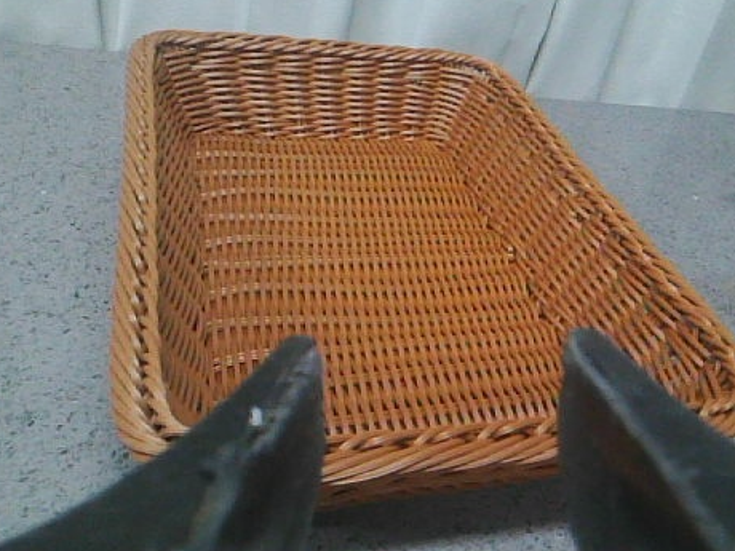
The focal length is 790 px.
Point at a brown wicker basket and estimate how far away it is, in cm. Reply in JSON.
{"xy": [408, 451], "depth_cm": 24.6}
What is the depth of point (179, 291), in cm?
32.4
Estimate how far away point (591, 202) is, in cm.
41.7
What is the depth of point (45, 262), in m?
0.38
